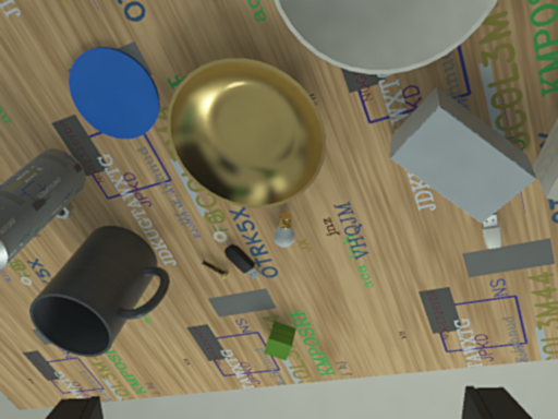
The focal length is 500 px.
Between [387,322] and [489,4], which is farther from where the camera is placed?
[387,322]

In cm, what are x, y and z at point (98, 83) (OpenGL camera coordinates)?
(-16.2, 11.3, -45.1)

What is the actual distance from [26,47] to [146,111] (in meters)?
0.120

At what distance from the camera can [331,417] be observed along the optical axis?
209.6 centimetres

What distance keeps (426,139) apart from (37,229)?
1.124ft

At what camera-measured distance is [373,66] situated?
35.9 centimetres

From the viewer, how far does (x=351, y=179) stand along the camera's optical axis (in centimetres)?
45.7

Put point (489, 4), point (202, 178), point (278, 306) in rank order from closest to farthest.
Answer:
point (489, 4) < point (202, 178) < point (278, 306)

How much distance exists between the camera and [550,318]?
498 mm

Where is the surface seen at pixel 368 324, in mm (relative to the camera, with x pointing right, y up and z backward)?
(99, -127, -553)

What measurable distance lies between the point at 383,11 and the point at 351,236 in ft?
0.693

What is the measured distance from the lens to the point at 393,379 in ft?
6.191

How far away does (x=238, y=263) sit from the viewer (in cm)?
52.9

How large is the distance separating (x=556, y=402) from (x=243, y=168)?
5.939 feet

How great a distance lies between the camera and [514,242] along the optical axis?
45.9 cm

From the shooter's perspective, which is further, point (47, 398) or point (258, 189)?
point (47, 398)

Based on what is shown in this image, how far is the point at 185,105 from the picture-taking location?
42.8 centimetres
